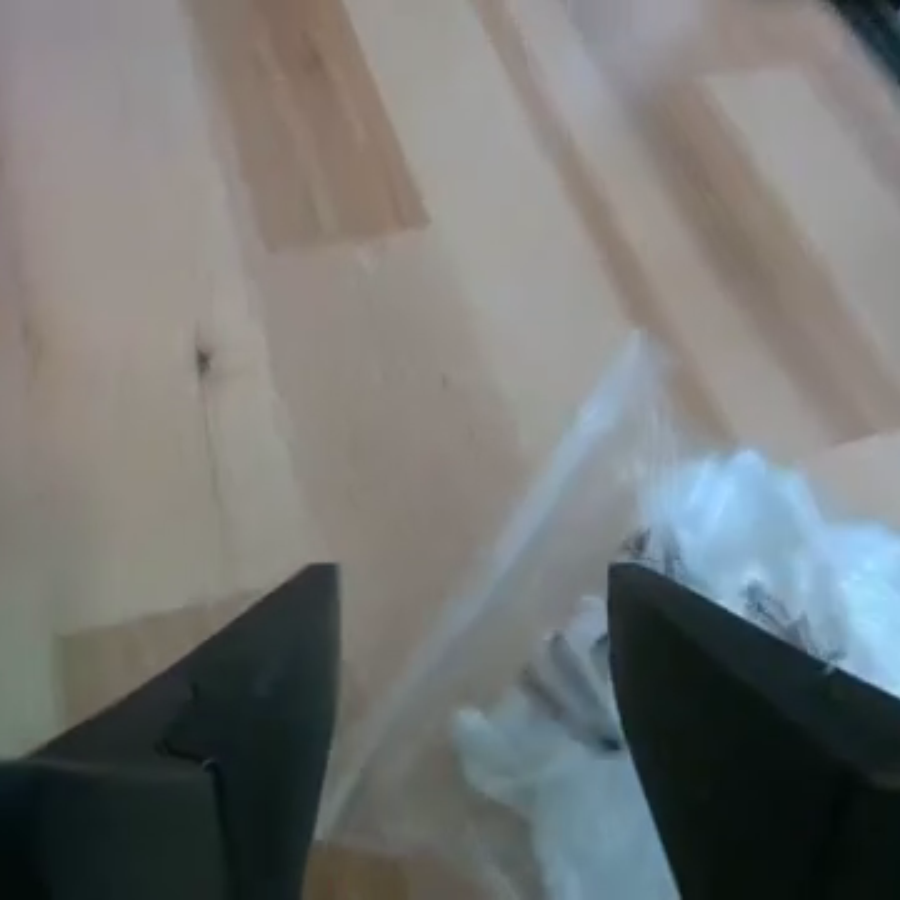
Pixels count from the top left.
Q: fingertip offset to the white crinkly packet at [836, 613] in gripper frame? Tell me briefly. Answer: Roughly 55 mm right, 9 mm down and 12 mm forward.
